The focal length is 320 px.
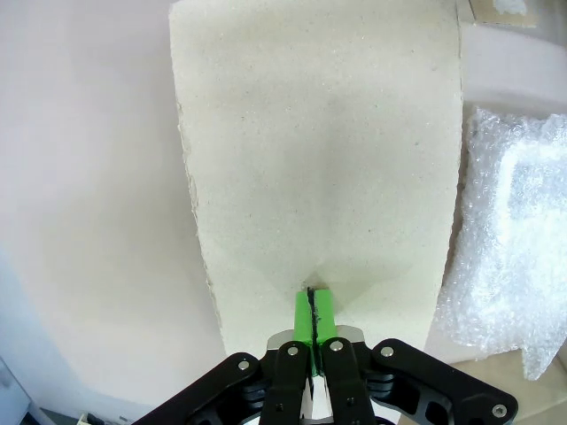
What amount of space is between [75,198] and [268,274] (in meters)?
0.233

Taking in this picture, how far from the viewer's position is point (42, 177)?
0.863 feet

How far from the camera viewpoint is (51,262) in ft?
1.013

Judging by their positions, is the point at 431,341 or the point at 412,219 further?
the point at 431,341

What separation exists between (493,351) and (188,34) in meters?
0.422

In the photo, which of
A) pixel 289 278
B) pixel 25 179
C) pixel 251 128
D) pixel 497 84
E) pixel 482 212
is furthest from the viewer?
pixel 25 179

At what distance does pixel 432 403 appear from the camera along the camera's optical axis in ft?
0.258

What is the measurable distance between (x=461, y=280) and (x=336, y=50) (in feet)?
0.799

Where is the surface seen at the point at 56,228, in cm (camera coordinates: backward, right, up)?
(-28.7, -24.3, -1.4)

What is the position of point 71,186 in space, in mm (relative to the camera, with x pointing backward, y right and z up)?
(-264, -203, 29)

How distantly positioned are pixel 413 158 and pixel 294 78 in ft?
0.186

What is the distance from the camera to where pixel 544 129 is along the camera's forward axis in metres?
0.193

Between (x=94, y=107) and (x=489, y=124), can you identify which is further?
(x=94, y=107)

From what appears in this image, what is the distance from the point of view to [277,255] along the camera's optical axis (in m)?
0.144

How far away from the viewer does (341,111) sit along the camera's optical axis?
11.6 cm

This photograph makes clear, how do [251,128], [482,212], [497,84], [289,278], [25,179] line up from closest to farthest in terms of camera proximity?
1. [251,128]
2. [289,278]
3. [497,84]
4. [482,212]
5. [25,179]

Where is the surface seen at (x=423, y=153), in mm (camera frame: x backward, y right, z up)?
(-120, 58, 25)

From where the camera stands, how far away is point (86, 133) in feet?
0.790

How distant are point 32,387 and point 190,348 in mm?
557

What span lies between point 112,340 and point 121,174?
230 mm

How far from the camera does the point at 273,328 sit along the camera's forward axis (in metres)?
0.161

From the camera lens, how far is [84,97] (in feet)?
0.746
